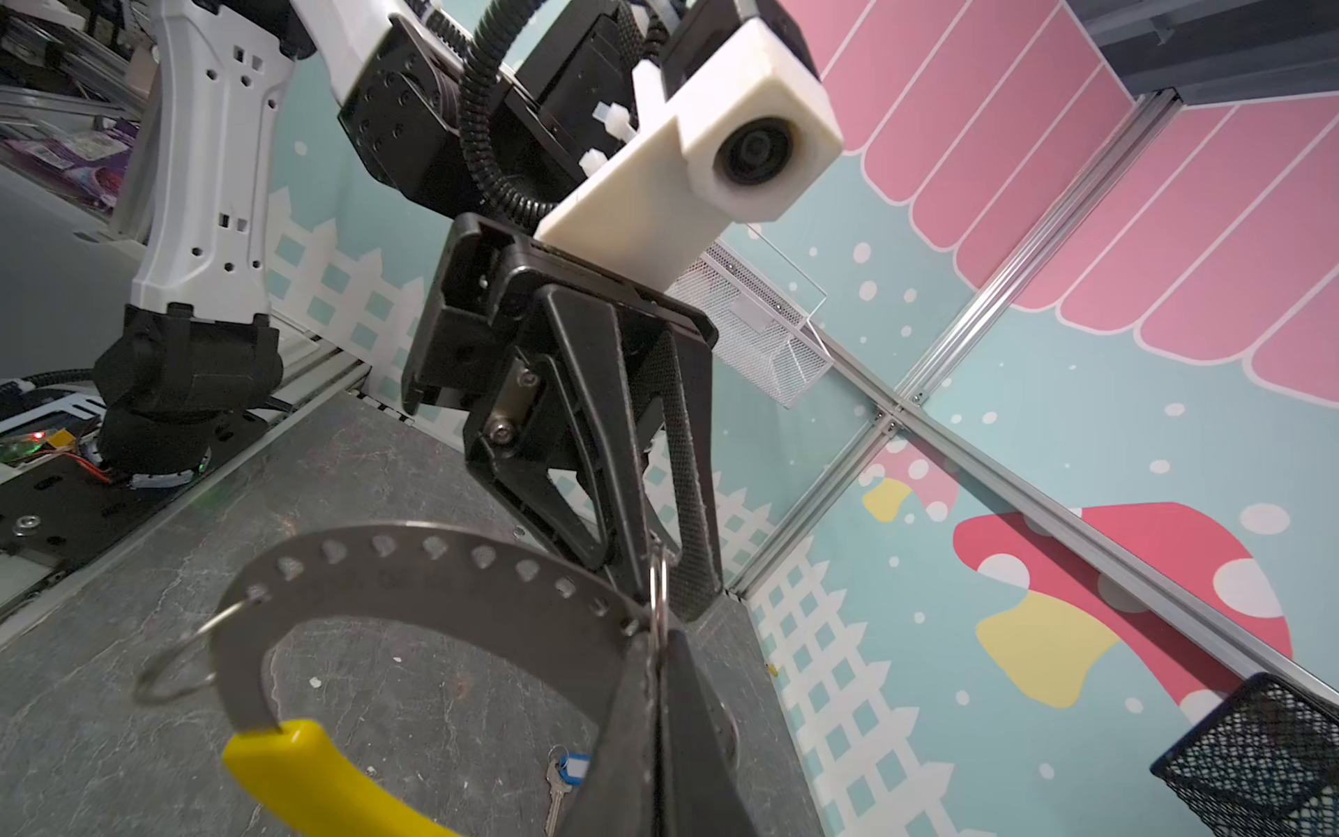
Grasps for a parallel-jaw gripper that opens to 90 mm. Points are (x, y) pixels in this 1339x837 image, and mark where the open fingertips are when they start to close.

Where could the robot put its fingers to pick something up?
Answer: [[126, 642], [197, 739]]

